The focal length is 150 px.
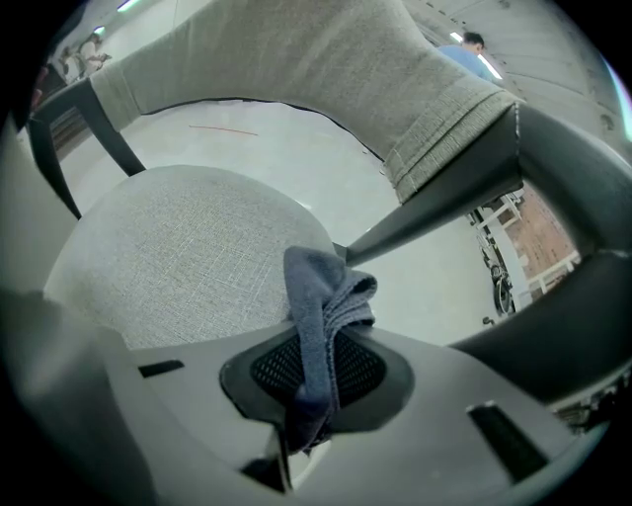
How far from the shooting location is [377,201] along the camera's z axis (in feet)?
3.545

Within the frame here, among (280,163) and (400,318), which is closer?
(400,318)

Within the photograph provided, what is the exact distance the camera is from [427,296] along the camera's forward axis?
0.724 m

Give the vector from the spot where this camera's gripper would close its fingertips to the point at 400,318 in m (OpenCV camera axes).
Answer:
(0.391, 0.282, 0.517)

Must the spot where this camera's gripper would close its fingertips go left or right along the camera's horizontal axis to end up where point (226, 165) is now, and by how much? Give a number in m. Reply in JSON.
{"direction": "left", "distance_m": 0.643}

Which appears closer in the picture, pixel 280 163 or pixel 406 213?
pixel 406 213

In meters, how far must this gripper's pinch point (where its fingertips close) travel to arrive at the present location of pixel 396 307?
0.701

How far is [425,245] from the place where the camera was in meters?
0.929

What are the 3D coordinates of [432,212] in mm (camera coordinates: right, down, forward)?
(78, -25, 88)

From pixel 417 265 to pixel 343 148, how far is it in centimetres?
137.8

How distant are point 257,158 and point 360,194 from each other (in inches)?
32.58

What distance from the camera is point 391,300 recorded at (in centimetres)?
66.5

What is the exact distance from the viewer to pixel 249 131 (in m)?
1.150

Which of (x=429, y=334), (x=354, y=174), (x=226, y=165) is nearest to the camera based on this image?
(x=429, y=334)

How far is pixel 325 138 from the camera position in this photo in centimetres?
144.9

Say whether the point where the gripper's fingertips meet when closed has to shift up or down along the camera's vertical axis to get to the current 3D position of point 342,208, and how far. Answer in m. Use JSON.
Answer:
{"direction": "up", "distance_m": 0.317}

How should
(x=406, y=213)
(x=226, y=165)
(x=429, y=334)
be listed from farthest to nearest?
(x=226, y=165), (x=429, y=334), (x=406, y=213)

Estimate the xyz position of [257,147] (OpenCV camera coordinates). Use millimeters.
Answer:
(-522, -838, 1033)

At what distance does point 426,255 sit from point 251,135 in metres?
1.769

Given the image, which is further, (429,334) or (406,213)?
(429,334)

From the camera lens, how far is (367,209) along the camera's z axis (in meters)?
0.997

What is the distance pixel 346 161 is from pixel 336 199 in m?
0.607

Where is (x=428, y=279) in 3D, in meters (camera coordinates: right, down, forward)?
(0.663, 0.186, 0.787)

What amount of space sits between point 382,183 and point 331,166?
505 millimetres

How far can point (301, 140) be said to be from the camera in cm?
127.1

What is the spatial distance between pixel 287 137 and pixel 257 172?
2.272 feet

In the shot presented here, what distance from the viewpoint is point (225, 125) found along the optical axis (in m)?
1.150
